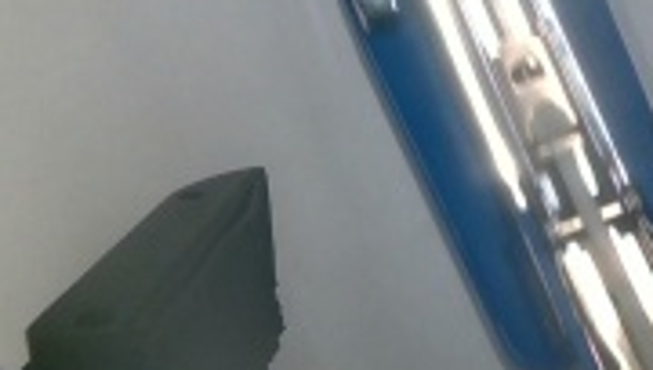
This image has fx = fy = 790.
From the camera's point of view, how much farther is point (313,252) than point (516,1)?
The additional distance from the camera to point (313,252), beyond point (516,1), is 2.8 centimeters.
Which is the far one, point (30,23) or point (582,154)?
In this photo, of point (30,23) and point (582,154), the more distant one is point (30,23).
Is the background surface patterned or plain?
Plain, with no clear pattern
From where this photo was taken, how far away is point (571,139)?
From the lens, point (571,139) is about 14.4 centimeters away.
Which is the more faraway one, point (230,74) or the stapler seen at (524,125)?
Of the two, point (230,74) and the stapler seen at (524,125), the farther is point (230,74).
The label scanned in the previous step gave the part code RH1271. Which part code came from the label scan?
RH1271
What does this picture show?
A blue object with shiny metal parts lies on a pale grey surface, with a dark greenish-grey angular piece at the lower left.
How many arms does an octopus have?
An octopus has eight arms.
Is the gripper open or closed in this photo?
Can't tell from this view
